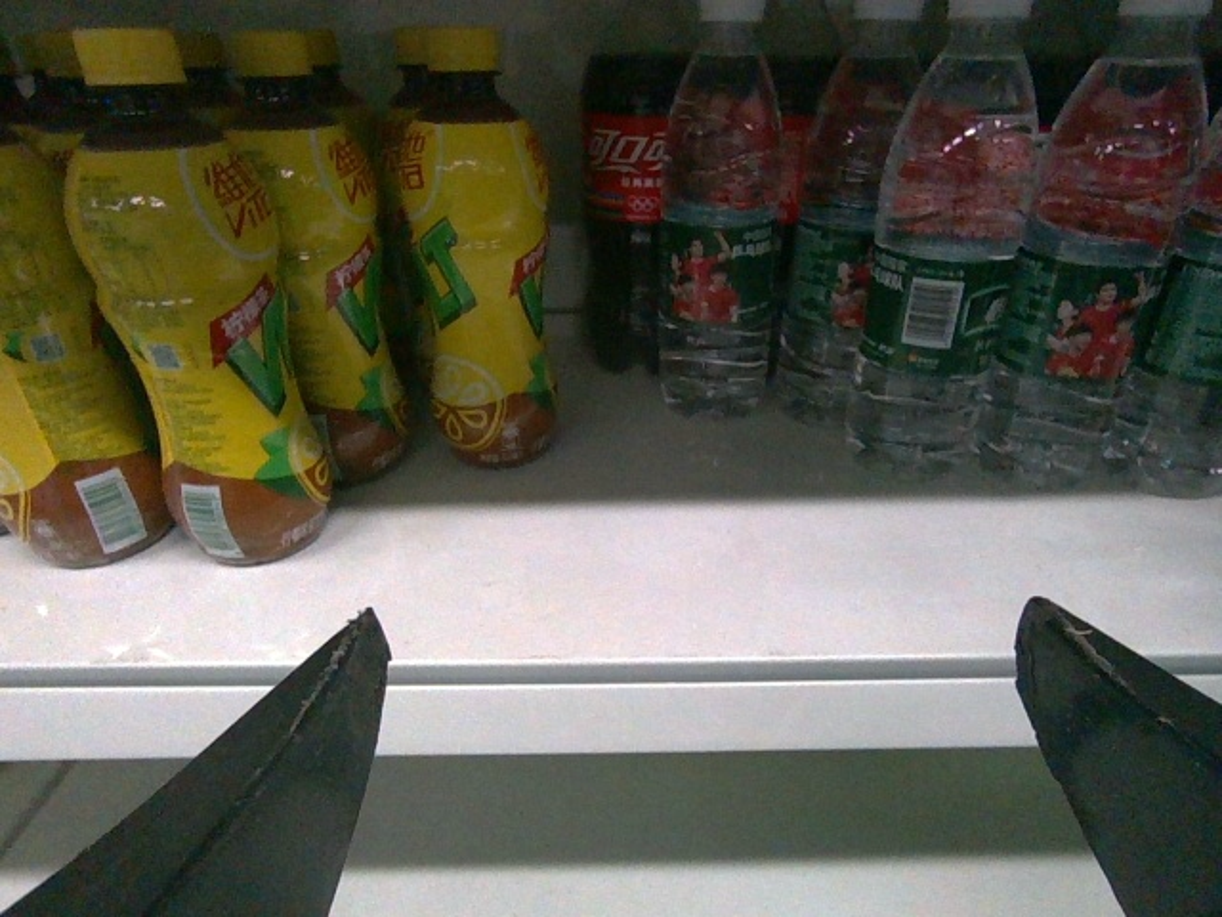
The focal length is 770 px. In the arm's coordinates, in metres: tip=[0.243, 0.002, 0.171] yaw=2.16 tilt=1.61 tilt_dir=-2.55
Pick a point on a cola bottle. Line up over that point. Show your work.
Cola bottle: at (621, 191)
Going straight down, the gripper lands: below the image
Offset right in the image ≈ -0.009 m
Offset up in the image ≈ 0.398 m
Image right, in the arm's axes = (cos(yaw), sin(yaw)) = (cos(2.16), sin(2.16)) = (-0.556, 0.831)
Image up, in the arm's axes = (-sin(yaw), cos(yaw)) = (-0.831, -0.556)
Move = offset right × image right + offset up × image up = -0.009 × (-0.556, 0.831) + 0.398 × (-0.831, -0.556) = (-0.326, -0.229) m
Target = tip + move = (0.243, 0.002) + (-0.326, -0.229) = (-0.083, -0.227) m
Distance to move = √((-0.326)² + (-0.229)²) = 0.398 m
Lined up already (within 0.02 m)? 0.398 ≥ 0.02, so no
